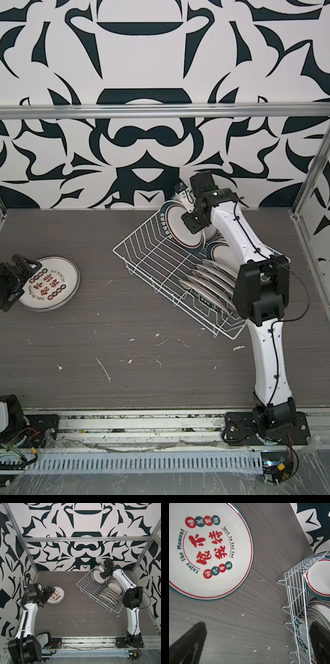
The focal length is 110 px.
**How much does the wrist need to advance for the fingertips to be even with the matching plate at (x=199, y=544) (cm)? Roughly is fine.**
14

**sideways + vertical offset from gripper axis to the matching plate at (x=199, y=544)
Give it in cm. Roughly is fine. Positive means right and down.**
(-11, -3)

